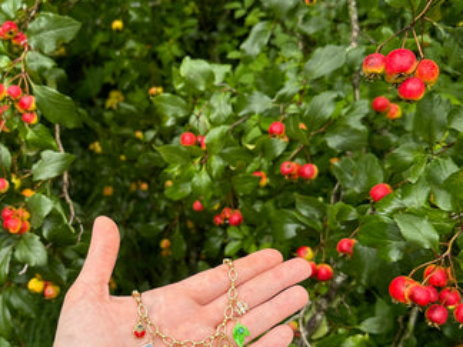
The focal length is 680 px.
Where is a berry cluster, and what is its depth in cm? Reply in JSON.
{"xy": [400, 76], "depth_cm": 46.9}
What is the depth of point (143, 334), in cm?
60.0
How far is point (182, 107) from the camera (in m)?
0.671
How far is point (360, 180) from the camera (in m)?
0.572
